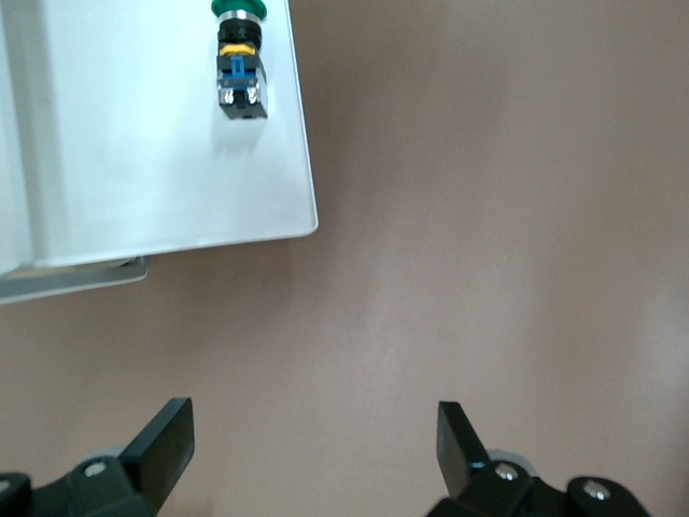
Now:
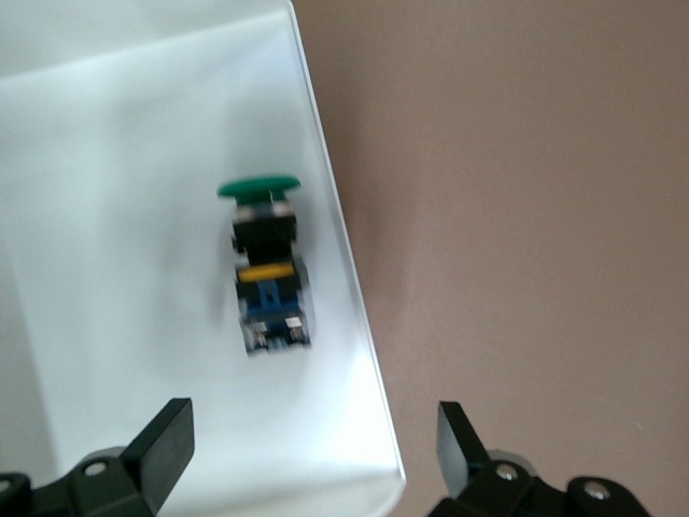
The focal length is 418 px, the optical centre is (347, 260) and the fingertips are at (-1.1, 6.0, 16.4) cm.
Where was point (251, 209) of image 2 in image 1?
[232, 15]
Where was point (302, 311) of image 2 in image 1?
[257, 80]
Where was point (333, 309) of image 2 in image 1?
[280, 100]
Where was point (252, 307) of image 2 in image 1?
[226, 74]
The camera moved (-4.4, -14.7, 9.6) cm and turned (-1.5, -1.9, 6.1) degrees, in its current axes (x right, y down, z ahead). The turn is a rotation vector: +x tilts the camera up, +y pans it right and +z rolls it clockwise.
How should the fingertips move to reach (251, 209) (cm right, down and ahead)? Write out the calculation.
Same point in image 1: (232, 15)
Lens distortion: small
With the camera's turn undone = (232, 15) rotated by (1.5, 1.9, -6.1) degrees = (219, 16)
Parallax in y = 16 - 209 = -193 px
Pixels from centre = 16 - 260 = -244 px
Depth = (focal length * move down - pixels from centre * move ahead) / parallax = (418 * (-14.7) - (-244) * 9.6) / (-193) = (-6144.6 - (-2342.4)) / (-193) = -3802.2 / (-193) = 19.7 cm
Right of the camera = (x - centre x) * depth / focal length = (251 - 347) * 19.7 / 418 = -4.5 cm
Down from the camera = (y - centre y) * depth / focal length = (209 - 260) * 19.7 / 418 = -2.4 cm
Offset = (right, down, depth) - fingertips = (-4.5, -2.4, 19.7) - (-1.1, 6.0, 16.4) = (-3.4, -8.4, 3.3) cm
Would closing now pinch that exact spot? no
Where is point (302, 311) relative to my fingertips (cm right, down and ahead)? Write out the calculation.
Same point in image 1: (257, 80)
Lens distortion: small
With the camera's turn undone = (257, 80) rotated by (1.5, 1.9, -6.1) degrees = (251, 78)
Parallax in y = 78 - 311 = -233 px
Pixels from centre = 78 - 260 = -182 px
Depth = (focal length * move down - pixels from centre * move ahead) / parallax = (418 * (-14.7) - (-182) * 9.6) / (-233) = (-6144.6 - (-1747.2)) / (-233) = -4397.4 / (-233) = 18.9 cm
Right of the camera = (x - centre x) * depth / focal length = (302 - 347) * 18.9 / 418 = -2.0 cm
Down from the camera = (y - centre y) * depth / focal length = (311 - 260) * 18.9 / 418 = 2.3 cm
Offset = (right, down, depth) - fingertips = (-2.0, 2.3, 18.9) - (-1.1, 6.0, 16.4) = (-0.9, -3.7, 2.5) cm
Would closing now pinch that exact spot? no
